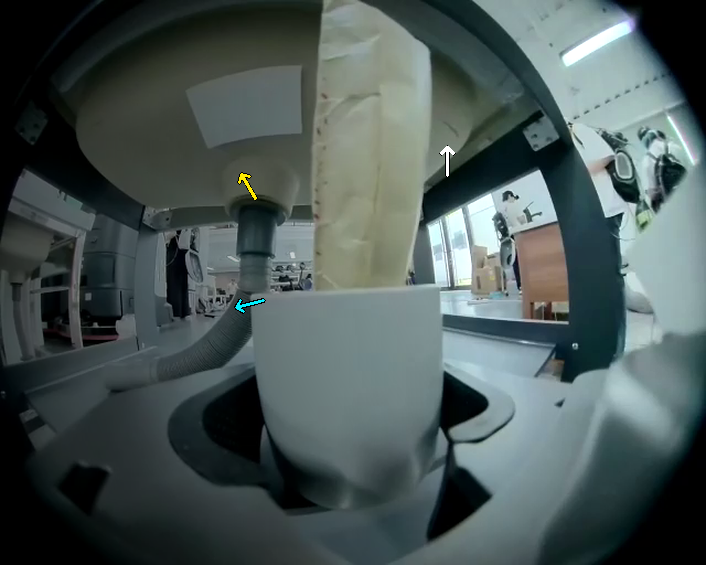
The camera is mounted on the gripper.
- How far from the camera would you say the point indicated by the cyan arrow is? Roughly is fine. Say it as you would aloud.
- twelve centimetres
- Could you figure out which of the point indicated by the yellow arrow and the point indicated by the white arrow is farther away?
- the point indicated by the white arrow
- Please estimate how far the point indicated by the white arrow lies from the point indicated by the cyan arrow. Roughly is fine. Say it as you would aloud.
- twenty-six centimetres
